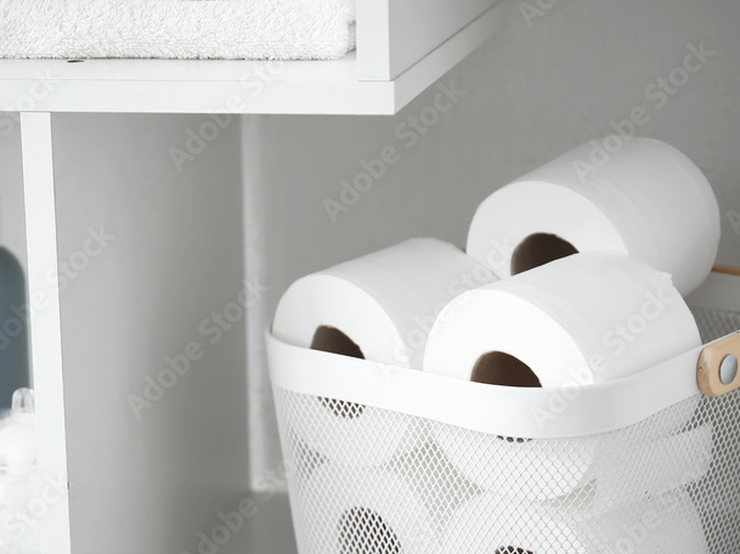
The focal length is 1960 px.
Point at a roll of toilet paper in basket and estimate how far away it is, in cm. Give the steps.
Location: (558, 356)
Opposite edges: (446, 453), (660, 273)
Apparent span = sqrt((660 - 446)^2 + (453 - 273)^2) = 280 px
True span ≈ 15.7 cm
Distance from the camera = focal length * true span / apparent span = 1960 * 15.7 / 280 = 109.9 cm
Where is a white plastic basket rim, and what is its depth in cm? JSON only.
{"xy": [523, 400], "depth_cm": 107.3}
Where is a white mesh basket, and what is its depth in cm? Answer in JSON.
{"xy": [542, 495], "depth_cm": 110.0}
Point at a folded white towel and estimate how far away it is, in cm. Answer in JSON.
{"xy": [120, 26], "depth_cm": 110.9}
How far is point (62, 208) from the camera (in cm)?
110.5
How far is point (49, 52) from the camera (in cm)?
111.7
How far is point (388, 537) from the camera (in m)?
1.19
